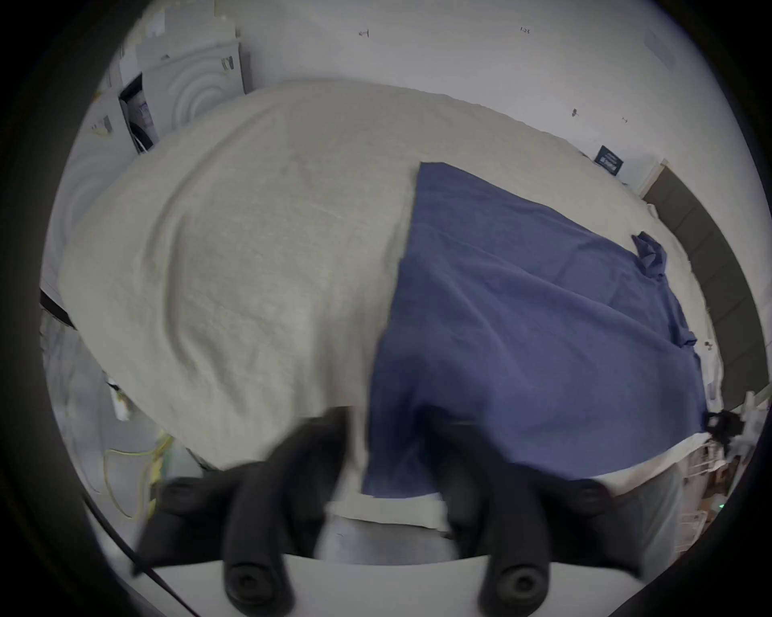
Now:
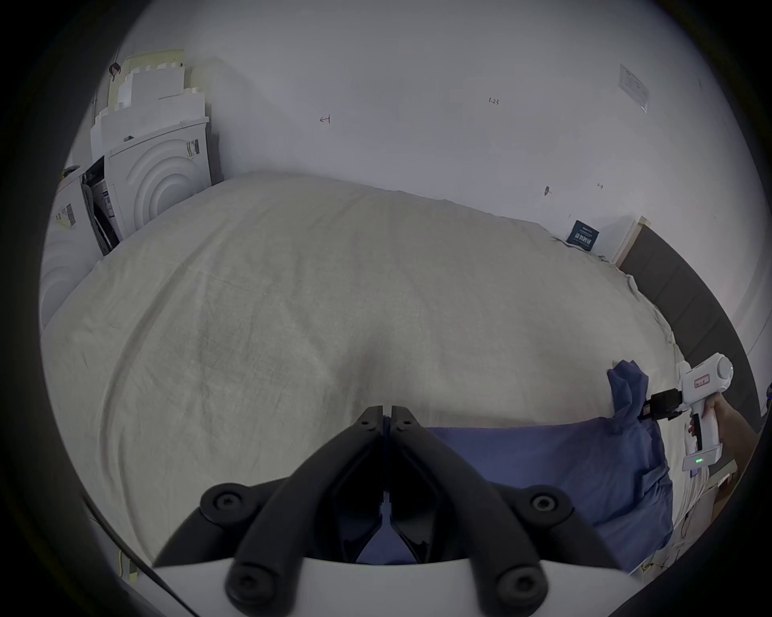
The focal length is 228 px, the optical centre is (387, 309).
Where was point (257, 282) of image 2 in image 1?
[335, 118]
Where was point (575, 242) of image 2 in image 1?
[601, 164]
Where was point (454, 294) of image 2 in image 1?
[499, 144]
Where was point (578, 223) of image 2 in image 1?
[603, 148]
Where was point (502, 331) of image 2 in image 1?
[539, 171]
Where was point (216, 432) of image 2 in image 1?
[312, 179]
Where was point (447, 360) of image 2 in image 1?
[501, 168]
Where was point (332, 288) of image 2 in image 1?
[402, 123]
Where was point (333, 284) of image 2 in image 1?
[402, 121]
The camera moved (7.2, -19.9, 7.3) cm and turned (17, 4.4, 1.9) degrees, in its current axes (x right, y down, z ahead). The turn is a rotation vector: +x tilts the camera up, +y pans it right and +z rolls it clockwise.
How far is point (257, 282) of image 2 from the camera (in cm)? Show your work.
Match in image 1: (335, 118)
Lens distortion: too large to triangulate
Depth ≈ 32.2 cm
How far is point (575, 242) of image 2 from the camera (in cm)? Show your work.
Match in image 1: (601, 164)
Lens distortion: too large to triangulate
Depth ≈ 83.8 cm
